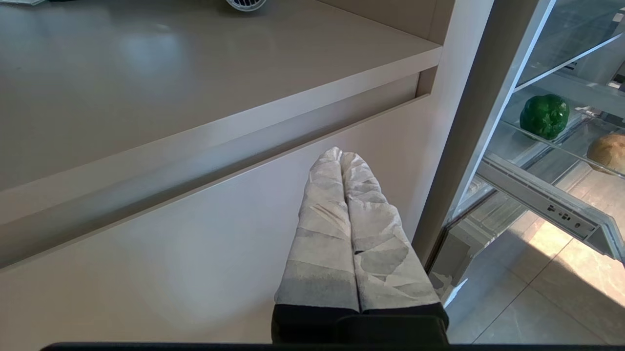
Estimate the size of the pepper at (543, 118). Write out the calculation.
Physical size ≈ 8.4 cm
Endpoints: (536, 134), (554, 94)
Size in the image = √((554 - 536)² + (134 - 94)²) = 44 px
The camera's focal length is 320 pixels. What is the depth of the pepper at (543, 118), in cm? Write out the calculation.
Distance from the camera = focal length · physical size / size in the image = 320 · 8.4 / 44 = 61.1 cm
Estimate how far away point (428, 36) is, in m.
0.29
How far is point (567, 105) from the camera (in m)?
0.59
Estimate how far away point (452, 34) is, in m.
0.28
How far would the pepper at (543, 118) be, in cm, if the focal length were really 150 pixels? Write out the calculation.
Distance from the camera = focal length · physical size / size in the image = 150 · 8.4 / 44 = 28.6 cm
